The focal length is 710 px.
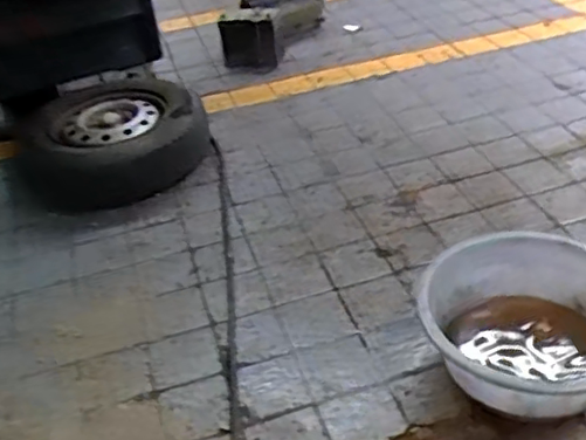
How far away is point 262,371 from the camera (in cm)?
153.4

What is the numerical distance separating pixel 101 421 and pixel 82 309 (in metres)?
0.372

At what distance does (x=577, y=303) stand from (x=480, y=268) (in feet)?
0.713

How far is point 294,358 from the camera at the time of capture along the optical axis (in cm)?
155.9

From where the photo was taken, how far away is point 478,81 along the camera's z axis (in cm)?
249.2

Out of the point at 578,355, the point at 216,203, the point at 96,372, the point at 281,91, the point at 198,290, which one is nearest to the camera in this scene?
the point at 578,355

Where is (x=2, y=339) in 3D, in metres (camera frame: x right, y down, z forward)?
(-0.699, 0.289, 1.717)

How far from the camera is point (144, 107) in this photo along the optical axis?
2251 mm

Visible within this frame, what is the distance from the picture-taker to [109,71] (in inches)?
99.66

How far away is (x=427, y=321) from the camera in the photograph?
4.482 ft

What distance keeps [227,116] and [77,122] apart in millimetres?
506

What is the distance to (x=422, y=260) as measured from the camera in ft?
5.783

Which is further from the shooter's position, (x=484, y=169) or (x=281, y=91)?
(x=281, y=91)

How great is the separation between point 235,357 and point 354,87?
4.498ft

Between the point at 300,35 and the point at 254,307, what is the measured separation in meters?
1.498

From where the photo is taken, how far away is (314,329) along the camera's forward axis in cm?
162.4

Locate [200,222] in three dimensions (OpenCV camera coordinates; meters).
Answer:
(-0.258, 0.008, 1.979)

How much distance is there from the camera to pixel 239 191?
6.847ft

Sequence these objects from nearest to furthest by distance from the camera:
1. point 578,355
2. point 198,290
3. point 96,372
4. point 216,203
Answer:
point 578,355 < point 96,372 < point 198,290 < point 216,203

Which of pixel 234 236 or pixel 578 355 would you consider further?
pixel 234 236

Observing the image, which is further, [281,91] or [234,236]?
[281,91]

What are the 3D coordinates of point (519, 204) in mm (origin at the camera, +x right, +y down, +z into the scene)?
(619, -43, 1913)

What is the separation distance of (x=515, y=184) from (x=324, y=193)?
1.785 feet
